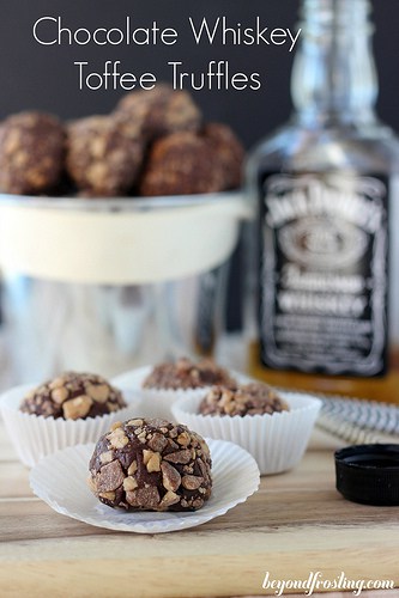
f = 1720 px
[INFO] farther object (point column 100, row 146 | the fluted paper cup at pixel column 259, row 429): point column 100, row 146
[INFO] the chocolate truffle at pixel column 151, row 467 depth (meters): 0.488
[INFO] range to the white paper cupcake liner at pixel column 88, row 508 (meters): 0.502
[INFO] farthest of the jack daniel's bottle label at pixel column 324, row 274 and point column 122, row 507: jack daniel's bottle label at pixel column 324, row 274
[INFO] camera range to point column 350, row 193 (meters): 0.681
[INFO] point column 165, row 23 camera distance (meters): 0.763
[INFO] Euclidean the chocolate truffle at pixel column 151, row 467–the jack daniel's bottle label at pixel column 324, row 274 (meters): 0.221
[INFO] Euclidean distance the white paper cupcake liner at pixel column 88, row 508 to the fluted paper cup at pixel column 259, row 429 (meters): 0.071
